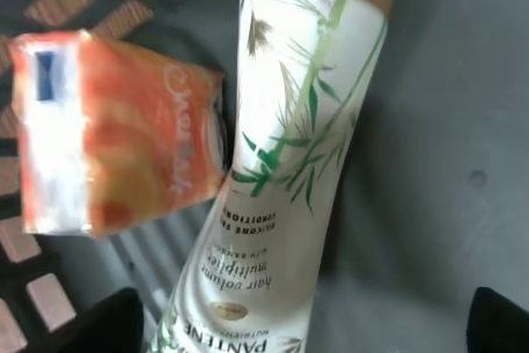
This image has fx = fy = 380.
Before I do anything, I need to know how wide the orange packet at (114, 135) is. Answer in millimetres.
about 67 mm

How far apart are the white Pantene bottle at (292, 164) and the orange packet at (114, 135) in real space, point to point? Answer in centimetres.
about 5.1 cm

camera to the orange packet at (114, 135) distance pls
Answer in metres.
about 0.099 m

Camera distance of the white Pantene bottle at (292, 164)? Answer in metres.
about 0.118 m

